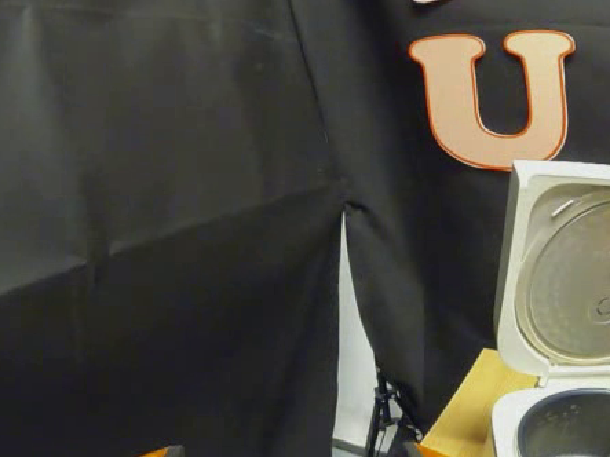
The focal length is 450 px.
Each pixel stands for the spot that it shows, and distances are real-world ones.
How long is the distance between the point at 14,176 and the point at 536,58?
852mm

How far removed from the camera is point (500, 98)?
0.770 m

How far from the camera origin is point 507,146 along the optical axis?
0.785 m

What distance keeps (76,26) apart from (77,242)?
33.8 centimetres

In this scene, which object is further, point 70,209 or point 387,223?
point 387,223

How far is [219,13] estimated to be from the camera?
74.1 cm

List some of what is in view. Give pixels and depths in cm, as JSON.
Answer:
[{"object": "open rice cooker", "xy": [606, 449], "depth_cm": 36.3}]

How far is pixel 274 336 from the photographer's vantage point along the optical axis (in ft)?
2.809

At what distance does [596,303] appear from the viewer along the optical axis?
0.377 meters

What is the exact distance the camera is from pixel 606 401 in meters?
0.366

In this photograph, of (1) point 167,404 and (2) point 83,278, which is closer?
(2) point 83,278

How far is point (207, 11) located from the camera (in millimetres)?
714

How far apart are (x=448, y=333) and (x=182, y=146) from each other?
78.9 centimetres

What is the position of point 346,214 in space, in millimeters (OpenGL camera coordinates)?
(99, 40, -1045)

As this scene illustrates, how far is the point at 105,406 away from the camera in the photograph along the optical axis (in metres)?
0.493

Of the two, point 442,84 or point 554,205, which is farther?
point 442,84

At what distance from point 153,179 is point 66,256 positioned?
17.9 cm

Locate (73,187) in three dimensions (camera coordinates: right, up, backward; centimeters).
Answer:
(-26.6, 6.0, -45.8)
